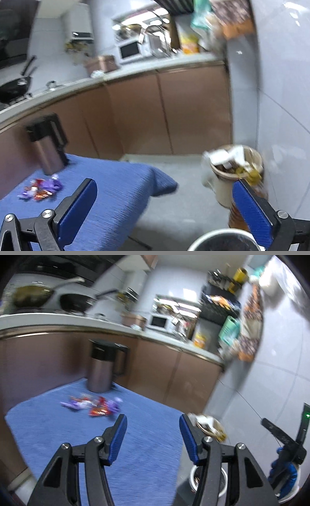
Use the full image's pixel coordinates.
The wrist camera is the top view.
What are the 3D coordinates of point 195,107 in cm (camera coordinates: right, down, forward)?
(26.8, -12.2, 102.3)

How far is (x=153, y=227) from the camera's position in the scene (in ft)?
2.429

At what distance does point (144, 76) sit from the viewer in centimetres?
106.8

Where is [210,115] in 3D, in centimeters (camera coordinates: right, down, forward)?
(36.8, -7.0, 100.5)

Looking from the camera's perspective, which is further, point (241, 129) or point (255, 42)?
point (241, 129)

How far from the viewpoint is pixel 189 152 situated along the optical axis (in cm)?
117.5

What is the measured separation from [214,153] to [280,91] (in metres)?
0.470

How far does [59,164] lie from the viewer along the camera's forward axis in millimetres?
591

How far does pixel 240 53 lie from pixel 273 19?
1.149 feet

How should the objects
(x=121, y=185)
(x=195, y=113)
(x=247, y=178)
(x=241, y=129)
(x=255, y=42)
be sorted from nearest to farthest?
(x=121, y=185) → (x=247, y=178) → (x=255, y=42) → (x=241, y=129) → (x=195, y=113)

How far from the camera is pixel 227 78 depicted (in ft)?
2.860

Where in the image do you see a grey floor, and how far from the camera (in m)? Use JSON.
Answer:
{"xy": [177, 216], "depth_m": 0.781}

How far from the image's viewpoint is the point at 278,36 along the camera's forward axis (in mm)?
303

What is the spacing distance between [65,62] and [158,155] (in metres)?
1.362

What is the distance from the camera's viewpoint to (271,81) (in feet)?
1.522

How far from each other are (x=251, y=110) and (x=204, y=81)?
0.348 metres

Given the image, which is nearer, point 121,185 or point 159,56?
point 121,185

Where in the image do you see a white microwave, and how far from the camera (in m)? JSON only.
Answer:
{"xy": [132, 49], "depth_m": 1.546}

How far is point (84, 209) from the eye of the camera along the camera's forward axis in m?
0.084
